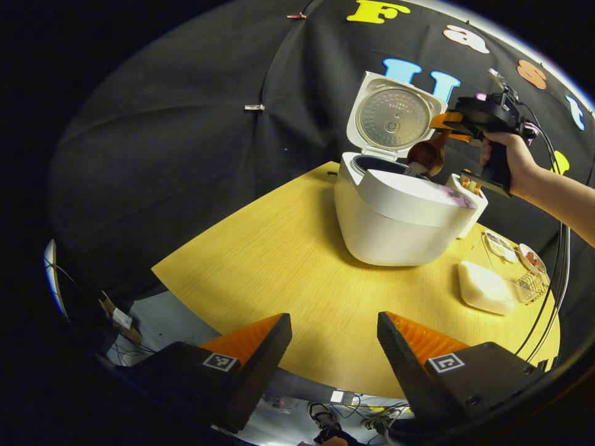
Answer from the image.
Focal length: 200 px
(1) Find out if pixel (450, 221) is farther than 10 cm from the camera
Solution: Yes.
(2) what's the real distance pixel (450, 221) to pixel (426, 298)
Give it in centimetres. Tell me briefly.
Solution: The distance from pixel (450, 221) to pixel (426, 298) is 17.2 cm.
(3) Find the distance between pixel (219, 192) and the camera. Give it in centimetres. Tell me briefly.
Solution: By my estimate, pixel (219, 192) is 85.9 cm from the camera.
(4) Which lies at a shorter distance from the camera: pixel (426, 298) or pixel (468, 185)? Answer in a sentence.
Solution: Comparing how far pixel (426, 298) and pixel (468, 185) are from the camera, the nearer is pixel (426, 298).
